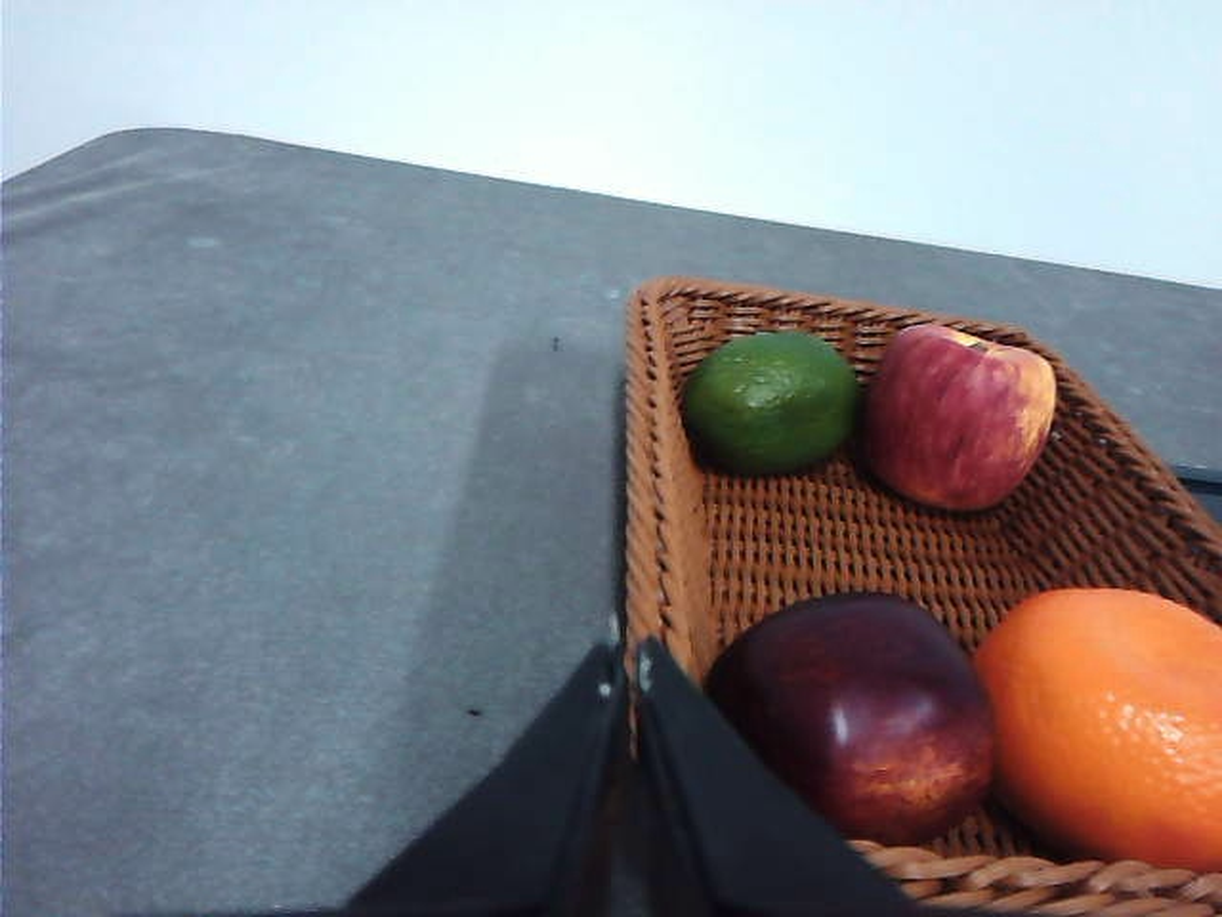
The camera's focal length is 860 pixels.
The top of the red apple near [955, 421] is 81 mm above the work surface.
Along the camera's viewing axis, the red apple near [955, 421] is 329 mm out.
